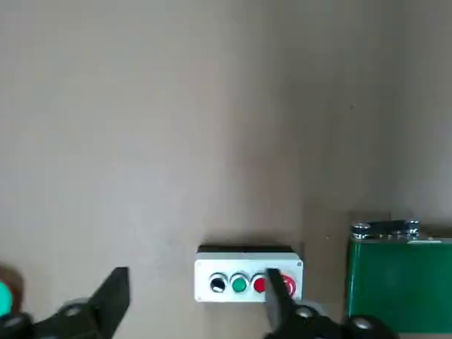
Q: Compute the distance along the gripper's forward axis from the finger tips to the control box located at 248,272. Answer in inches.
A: 11.3
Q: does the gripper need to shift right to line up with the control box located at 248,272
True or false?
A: true
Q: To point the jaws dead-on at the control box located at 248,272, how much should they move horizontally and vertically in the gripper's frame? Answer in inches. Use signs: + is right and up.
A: (2.3, -5.0)
